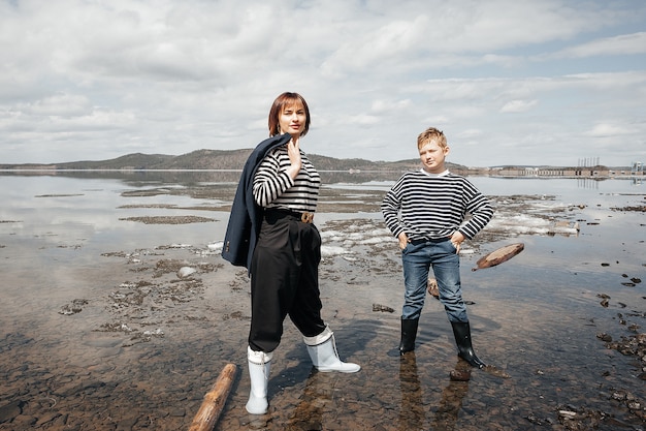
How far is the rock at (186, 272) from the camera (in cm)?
899.2
